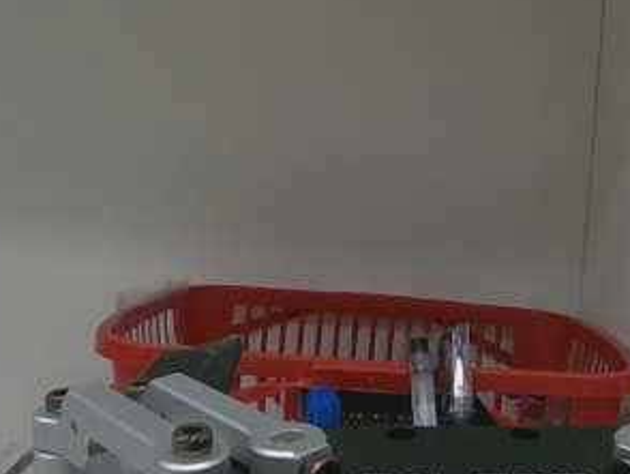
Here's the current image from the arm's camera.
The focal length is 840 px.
camera depth of the spot at (378,239) (inches)	20.7
the red basket at pixel (371,337) observed depth (inches)	20.5
the spot at (97,129) depth (from camera) (inches)	21.1
the spot at (260,232) camera depth (inches)	21.0
depth to the spot at (253,181) (inches)	20.9
